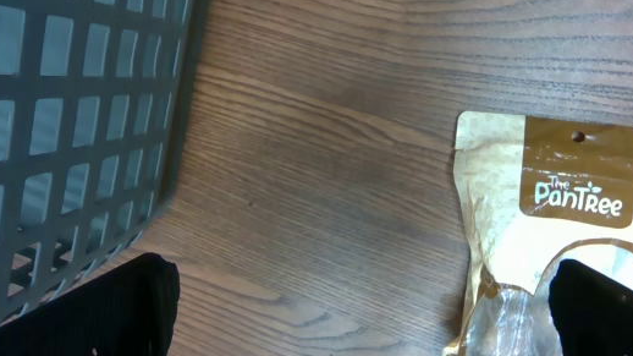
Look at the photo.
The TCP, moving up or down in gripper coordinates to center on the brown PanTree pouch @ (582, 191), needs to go 68 mm down.
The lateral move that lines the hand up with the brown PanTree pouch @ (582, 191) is 140 mm to the right.
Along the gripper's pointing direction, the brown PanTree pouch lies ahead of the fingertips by 137 mm.
